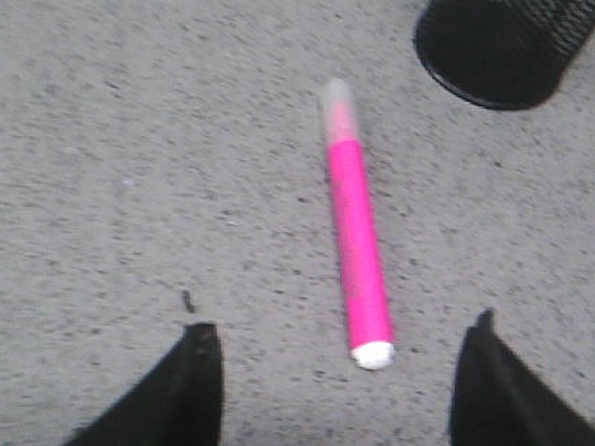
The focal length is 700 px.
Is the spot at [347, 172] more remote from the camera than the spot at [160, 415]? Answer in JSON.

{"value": true}

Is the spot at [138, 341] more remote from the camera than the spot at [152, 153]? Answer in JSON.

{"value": false}

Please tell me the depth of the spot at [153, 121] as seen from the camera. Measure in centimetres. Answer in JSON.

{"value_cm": 30.2}

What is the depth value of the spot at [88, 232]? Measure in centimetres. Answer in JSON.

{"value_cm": 27.1}

